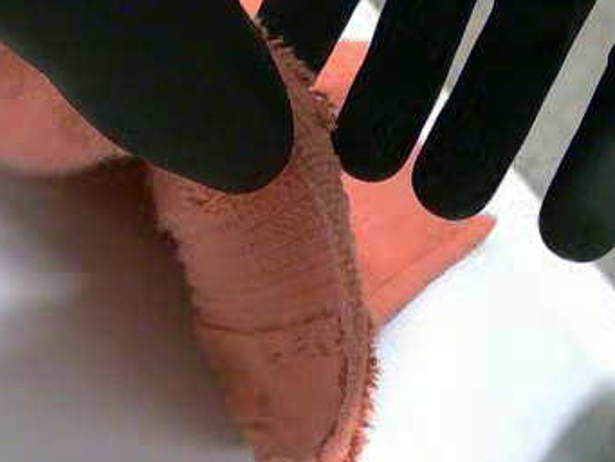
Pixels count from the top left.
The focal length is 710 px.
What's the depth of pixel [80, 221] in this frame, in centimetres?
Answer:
23.1 centimetres.
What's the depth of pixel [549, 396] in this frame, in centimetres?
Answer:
36.8 centimetres.
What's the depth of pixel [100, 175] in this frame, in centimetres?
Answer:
25.0 centimetres.
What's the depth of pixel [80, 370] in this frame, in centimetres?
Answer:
19.5 centimetres.
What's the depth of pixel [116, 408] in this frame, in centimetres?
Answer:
19.5 centimetres.
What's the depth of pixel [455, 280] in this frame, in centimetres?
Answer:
38.2 centimetres.
